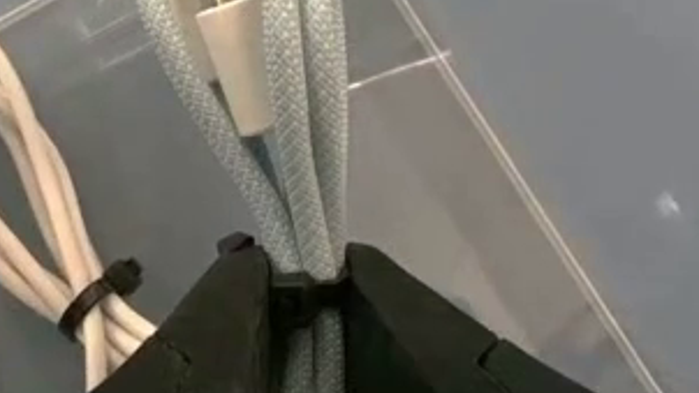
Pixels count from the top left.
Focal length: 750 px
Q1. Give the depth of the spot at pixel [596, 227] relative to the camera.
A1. 194 mm

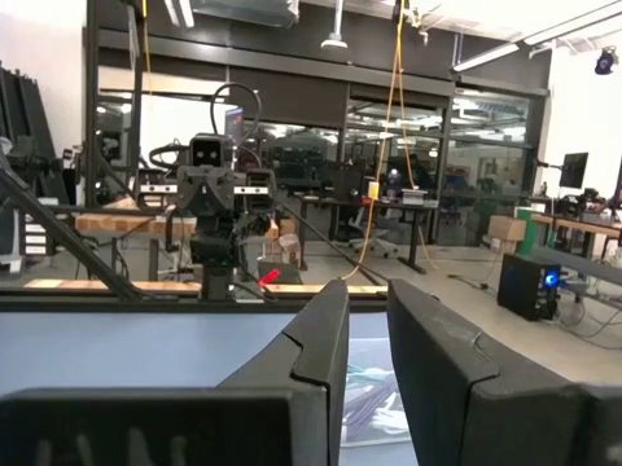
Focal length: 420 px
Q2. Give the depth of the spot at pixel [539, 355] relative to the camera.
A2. 2619 mm

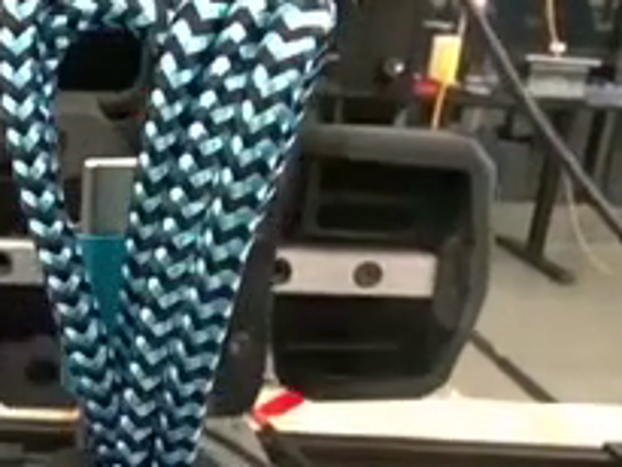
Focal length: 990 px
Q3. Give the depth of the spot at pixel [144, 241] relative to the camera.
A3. 86 mm

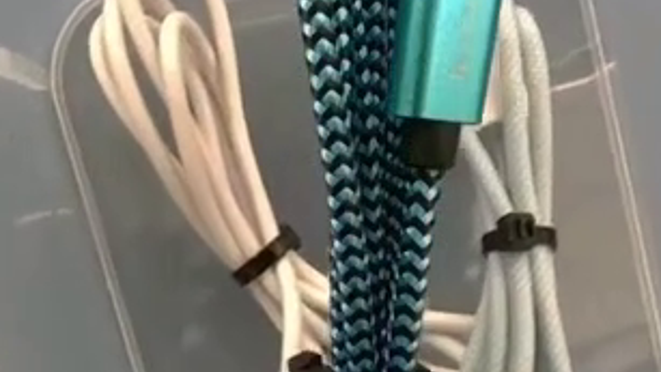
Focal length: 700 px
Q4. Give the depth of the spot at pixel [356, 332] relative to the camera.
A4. 83 mm

